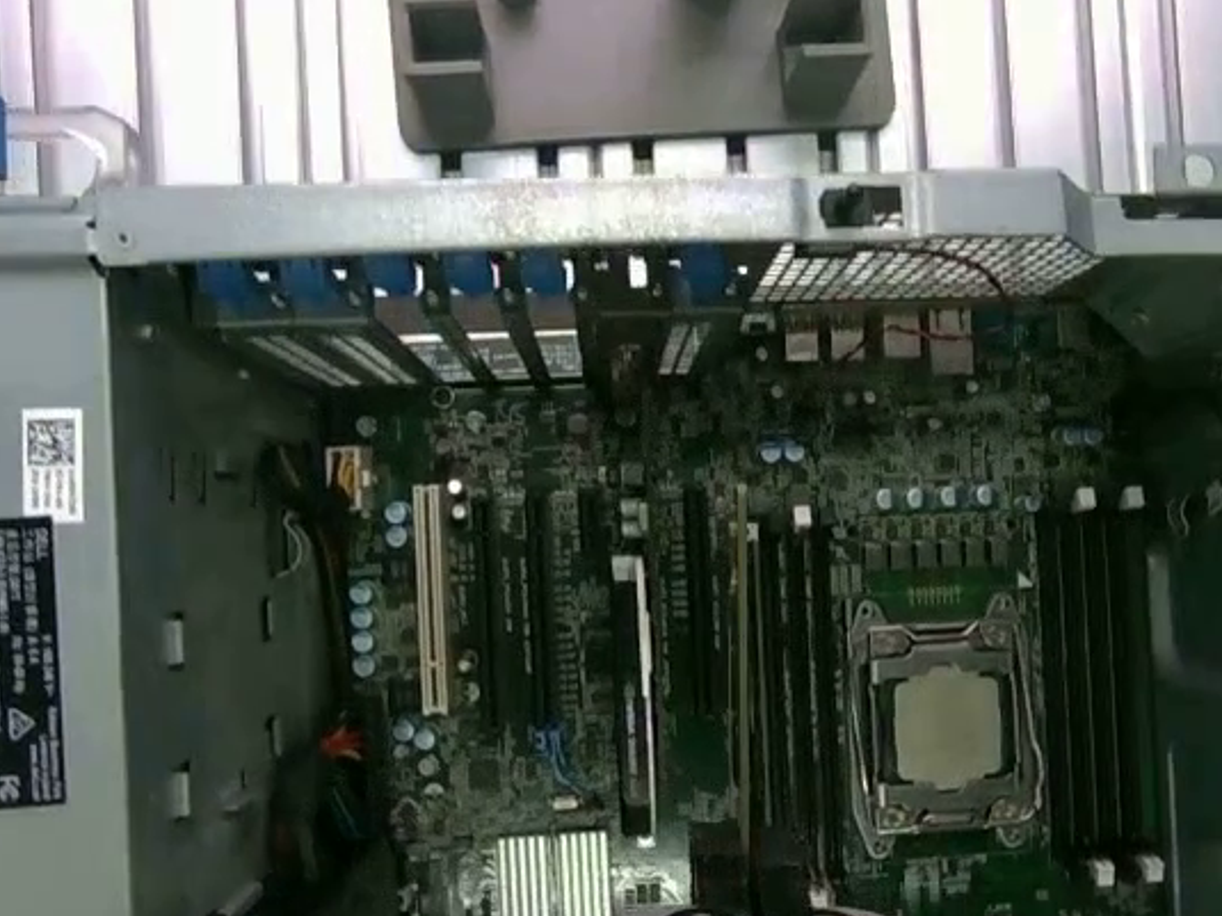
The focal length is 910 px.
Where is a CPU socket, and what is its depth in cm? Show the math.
Pixel: (944, 725)
Edge pixels: (939, 625), (949, 830)
Apparent size = √((949 - 939)² + (830 - 625)²) = 205 px
Physical size ≈ 8.2 cm
Distance = focal length × physical size / apparent size = 910 × 8.2 / 205 = 36.4 cm
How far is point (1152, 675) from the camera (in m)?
0.372
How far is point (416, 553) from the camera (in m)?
0.344
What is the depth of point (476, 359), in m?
0.305
